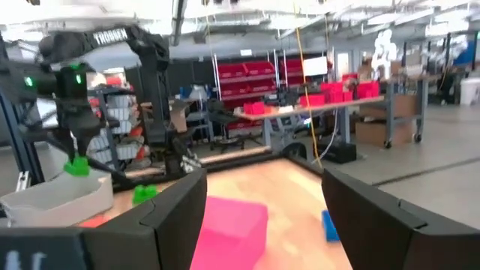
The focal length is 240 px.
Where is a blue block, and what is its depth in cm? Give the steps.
Position in the image: (328, 232)
Endpoints: (323, 211), (333, 242)
Size in the image = √((333 - 323)² + (242 - 211)²) = 33 px
Physical size ≈ 5.6 cm
Distance from the camera = focal length × physical size / size in the image = 240 × 5.6 / 33 = 40.7 cm
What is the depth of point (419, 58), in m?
4.607
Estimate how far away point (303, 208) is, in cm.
49.8
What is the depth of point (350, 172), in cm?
274.9
